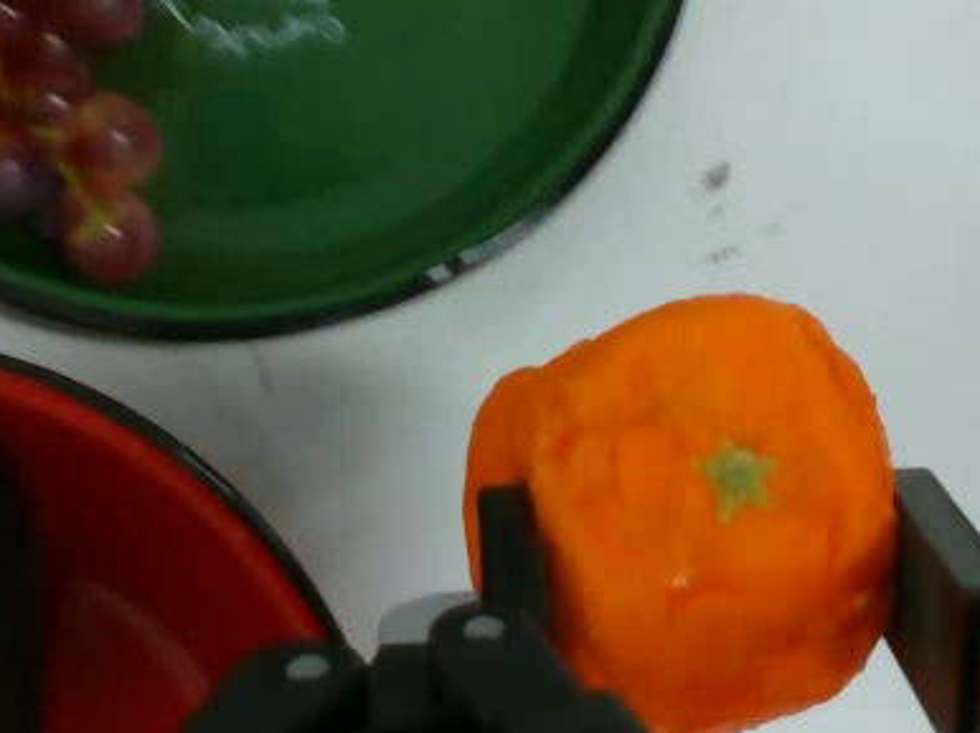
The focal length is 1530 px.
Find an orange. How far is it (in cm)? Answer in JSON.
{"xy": [689, 513], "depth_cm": 17.9}
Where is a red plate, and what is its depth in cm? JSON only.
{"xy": [158, 541], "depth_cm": 33.8}
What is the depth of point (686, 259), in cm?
37.8
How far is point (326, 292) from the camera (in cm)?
34.4
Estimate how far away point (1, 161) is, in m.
0.326
